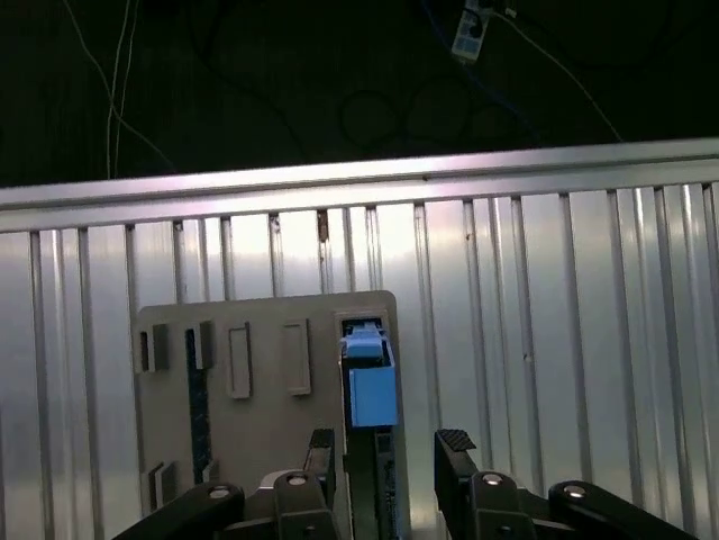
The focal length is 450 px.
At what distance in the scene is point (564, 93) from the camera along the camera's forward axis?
1209 mm

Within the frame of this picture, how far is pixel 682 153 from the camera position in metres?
0.363

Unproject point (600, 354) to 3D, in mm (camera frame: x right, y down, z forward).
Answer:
(198, 64, 360)

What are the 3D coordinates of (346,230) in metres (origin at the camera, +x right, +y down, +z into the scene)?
(-0.009, -0.038, 0.367)

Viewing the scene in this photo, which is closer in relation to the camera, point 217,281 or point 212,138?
point 217,281

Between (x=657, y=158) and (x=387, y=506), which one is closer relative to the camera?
(x=387, y=506)

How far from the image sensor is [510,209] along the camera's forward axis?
14.36 inches

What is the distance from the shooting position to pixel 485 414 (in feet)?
1.180

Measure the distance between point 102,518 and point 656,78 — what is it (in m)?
1.529

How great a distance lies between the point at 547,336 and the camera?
1.184 feet

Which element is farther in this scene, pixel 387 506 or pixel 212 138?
pixel 212 138

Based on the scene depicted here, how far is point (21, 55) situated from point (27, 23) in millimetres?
93

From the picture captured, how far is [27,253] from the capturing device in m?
0.365

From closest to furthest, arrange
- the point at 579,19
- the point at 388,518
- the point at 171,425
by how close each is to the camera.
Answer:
the point at 388,518 → the point at 171,425 → the point at 579,19

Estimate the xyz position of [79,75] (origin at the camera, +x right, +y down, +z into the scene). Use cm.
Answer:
(-77.8, -56.0, 123.0)

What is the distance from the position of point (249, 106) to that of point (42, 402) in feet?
3.373

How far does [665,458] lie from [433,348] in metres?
0.208

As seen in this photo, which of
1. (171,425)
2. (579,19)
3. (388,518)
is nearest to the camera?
(388,518)

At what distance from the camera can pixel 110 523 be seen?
0.357 meters

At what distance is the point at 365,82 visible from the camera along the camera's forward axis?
1211 millimetres

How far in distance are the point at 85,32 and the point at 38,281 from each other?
1.212m

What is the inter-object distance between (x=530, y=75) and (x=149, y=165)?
1075 mm

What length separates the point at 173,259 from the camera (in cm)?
36.4
